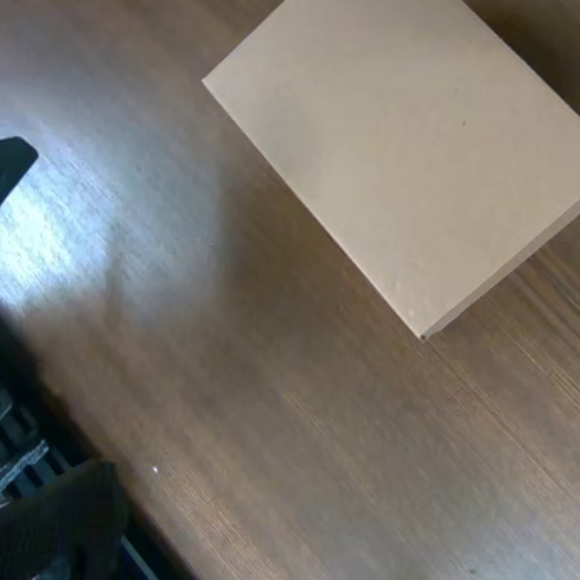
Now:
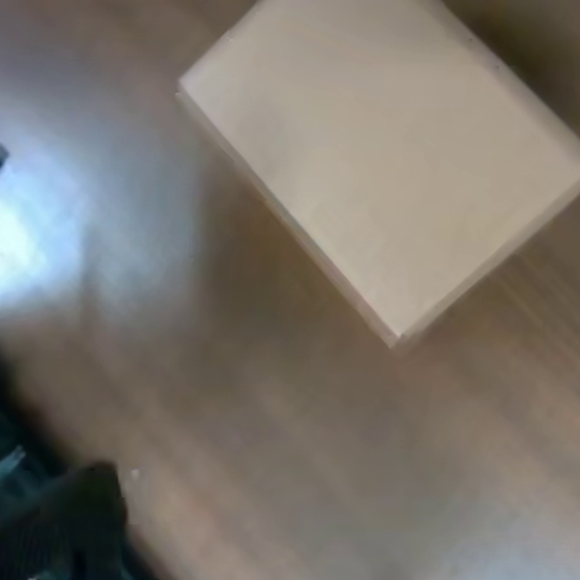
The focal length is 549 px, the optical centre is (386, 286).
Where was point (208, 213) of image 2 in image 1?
[229, 210]
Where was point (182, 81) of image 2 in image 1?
[205, 81]
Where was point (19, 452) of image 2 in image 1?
[43, 446]
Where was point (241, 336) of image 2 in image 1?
[261, 332]
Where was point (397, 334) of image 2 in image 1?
[416, 334]
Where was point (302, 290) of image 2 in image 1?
[322, 288]
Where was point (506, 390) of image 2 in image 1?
[525, 389]
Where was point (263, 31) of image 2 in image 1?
[287, 29]
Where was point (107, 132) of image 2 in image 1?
[131, 130]
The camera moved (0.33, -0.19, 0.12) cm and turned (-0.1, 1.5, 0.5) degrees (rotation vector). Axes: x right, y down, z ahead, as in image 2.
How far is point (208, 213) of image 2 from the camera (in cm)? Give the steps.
In image 1: (229, 210)
Lens distortion: small
Without the rotation = (229, 210) rotated by (0.1, -1.5, -0.5) degrees = (213, 210)
Disparity in x = 213 - 208 = 5 px, too small to triangulate
Estimated depth ~ 41.6 cm
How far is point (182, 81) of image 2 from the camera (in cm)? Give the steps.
In image 1: (205, 81)
Lens distortion: small
Without the rotation = (205, 81) rotated by (0.1, -1.5, -0.5) degrees = (187, 80)
Disparity in x = 187 - 182 = 5 px, too small to triangulate
Estimated depth ~ 31.4 cm
